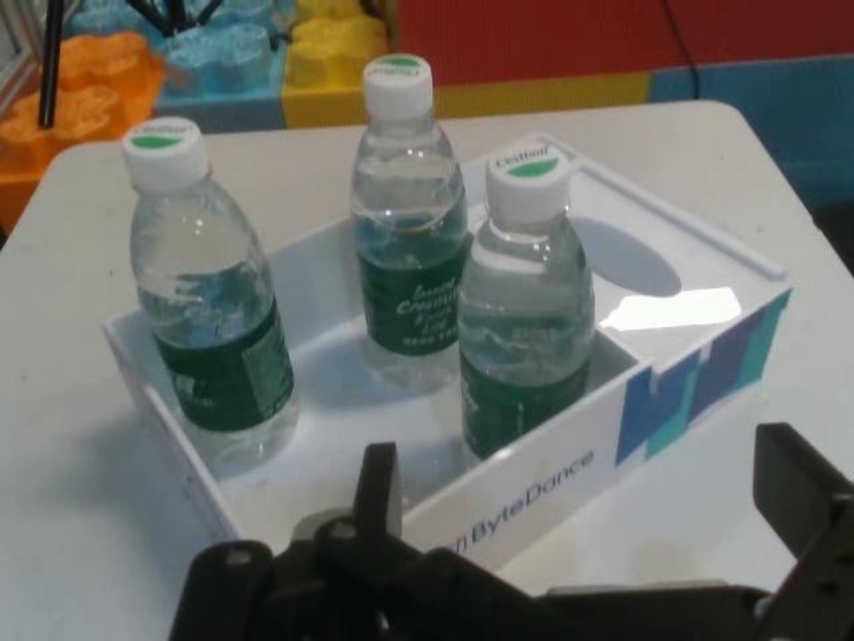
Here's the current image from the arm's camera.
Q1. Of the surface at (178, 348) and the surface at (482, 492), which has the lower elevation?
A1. surface at (482, 492)

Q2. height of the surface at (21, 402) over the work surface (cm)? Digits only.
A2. 0.0

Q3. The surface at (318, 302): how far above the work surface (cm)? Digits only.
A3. 2.8

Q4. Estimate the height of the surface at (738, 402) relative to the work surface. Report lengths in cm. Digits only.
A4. 0.0

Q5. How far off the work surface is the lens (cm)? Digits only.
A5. 34.7

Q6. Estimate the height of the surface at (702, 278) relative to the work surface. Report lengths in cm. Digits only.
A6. 7.3

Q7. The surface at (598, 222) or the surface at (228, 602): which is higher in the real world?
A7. surface at (228, 602)

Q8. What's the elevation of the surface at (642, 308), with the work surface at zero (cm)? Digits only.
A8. 7.3

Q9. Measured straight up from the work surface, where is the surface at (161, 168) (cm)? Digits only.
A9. 18.1

